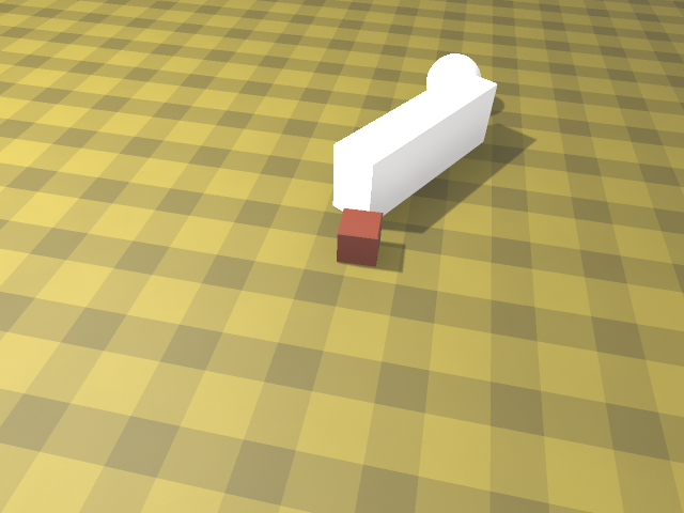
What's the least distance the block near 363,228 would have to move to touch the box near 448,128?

0.4 inches

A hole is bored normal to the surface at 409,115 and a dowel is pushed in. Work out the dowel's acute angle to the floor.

90°

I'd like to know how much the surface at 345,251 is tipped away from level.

90°

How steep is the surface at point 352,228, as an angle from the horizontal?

0°

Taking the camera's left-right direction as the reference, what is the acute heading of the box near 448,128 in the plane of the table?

48°

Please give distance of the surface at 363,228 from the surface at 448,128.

4.0 inches

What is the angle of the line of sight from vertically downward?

45°

